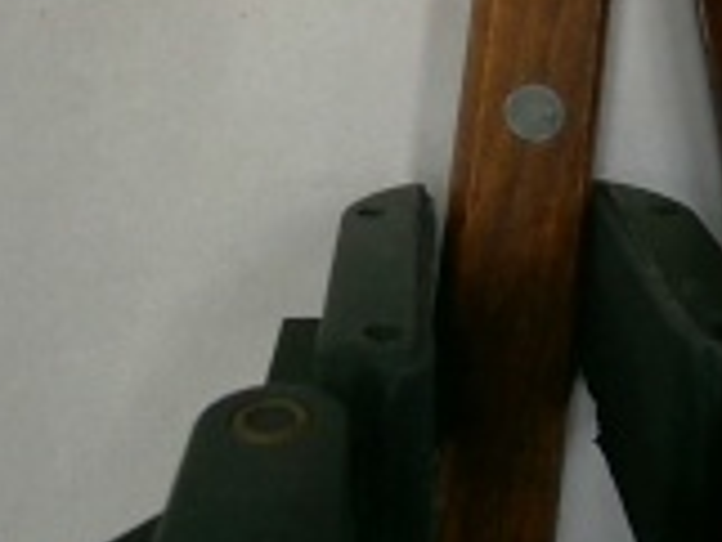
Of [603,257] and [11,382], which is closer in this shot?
[603,257]

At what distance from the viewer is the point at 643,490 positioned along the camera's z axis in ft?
0.257

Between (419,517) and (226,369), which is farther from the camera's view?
(226,369)

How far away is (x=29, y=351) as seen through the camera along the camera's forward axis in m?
0.116

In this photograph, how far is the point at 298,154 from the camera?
110 mm

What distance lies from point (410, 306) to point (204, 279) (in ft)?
0.142

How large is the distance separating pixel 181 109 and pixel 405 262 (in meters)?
0.042

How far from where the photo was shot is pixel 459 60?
0.353 feet

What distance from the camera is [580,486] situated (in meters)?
0.111

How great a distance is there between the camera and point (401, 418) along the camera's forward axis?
0.070m

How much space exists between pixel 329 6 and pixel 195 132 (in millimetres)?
21

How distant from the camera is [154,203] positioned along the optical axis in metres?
0.113

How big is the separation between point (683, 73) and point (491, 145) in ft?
0.101

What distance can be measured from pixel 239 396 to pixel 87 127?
0.055 m

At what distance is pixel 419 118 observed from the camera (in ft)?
0.356

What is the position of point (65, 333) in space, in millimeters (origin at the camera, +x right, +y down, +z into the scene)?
(-34, 7, 115)

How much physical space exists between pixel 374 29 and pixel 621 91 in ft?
0.094

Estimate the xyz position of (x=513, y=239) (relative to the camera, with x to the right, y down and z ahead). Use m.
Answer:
(0.014, -0.003, 0.089)

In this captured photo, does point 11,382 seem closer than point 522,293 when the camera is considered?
No

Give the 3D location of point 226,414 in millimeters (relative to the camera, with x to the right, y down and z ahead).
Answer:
(-9, 10, 68)

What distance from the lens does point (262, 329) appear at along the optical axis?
113 mm
